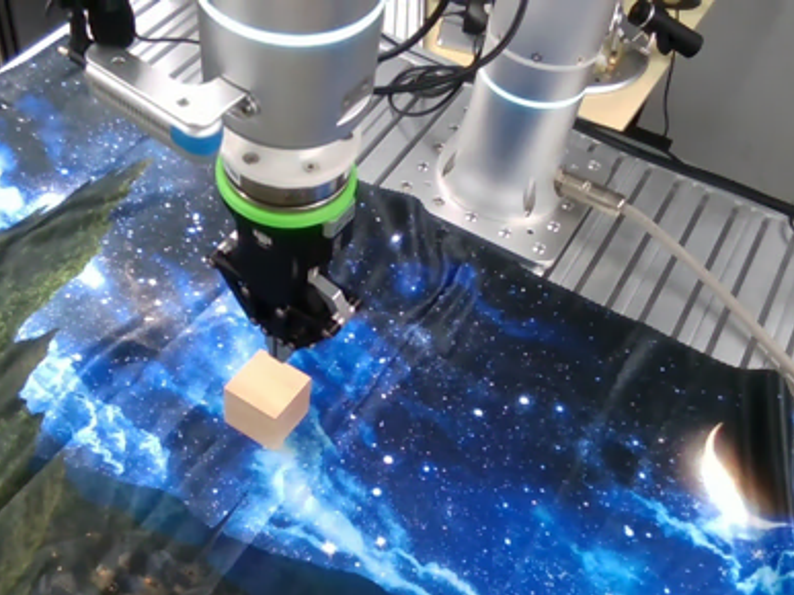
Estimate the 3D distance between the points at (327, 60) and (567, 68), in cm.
57.9
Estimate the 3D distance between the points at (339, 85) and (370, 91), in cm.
3.7
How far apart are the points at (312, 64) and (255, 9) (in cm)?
4.4
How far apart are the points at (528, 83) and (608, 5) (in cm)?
11.0
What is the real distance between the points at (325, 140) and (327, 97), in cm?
3.0
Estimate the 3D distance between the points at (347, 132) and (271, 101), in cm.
5.3
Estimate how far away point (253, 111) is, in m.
0.500
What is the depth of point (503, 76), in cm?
101.0
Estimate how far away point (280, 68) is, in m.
0.473
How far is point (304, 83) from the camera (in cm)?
48.2
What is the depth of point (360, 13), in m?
0.462
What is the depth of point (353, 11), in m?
0.457
